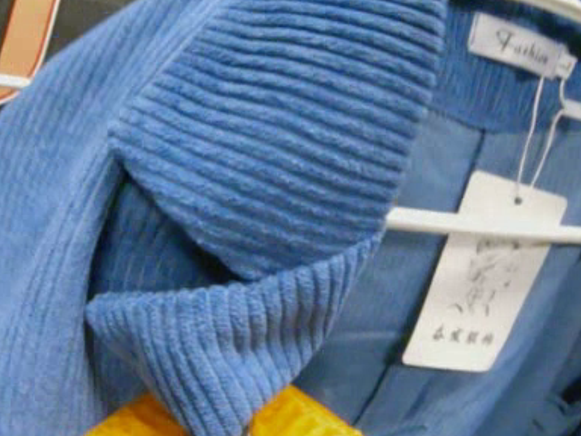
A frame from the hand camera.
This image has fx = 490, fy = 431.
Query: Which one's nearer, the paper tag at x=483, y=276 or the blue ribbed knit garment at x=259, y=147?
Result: The blue ribbed knit garment.
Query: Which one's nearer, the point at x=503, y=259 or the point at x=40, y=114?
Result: The point at x=40, y=114.
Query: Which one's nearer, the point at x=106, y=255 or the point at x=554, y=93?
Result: The point at x=106, y=255.
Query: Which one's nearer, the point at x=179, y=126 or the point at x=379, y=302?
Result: The point at x=179, y=126.
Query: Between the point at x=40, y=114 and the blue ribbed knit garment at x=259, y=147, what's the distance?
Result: 6.6 cm.
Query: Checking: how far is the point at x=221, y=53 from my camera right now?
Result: 9.6 cm.
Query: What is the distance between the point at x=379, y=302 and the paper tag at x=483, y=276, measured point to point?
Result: 4.1 cm.
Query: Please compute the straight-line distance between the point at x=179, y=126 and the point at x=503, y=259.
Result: 13.0 cm.
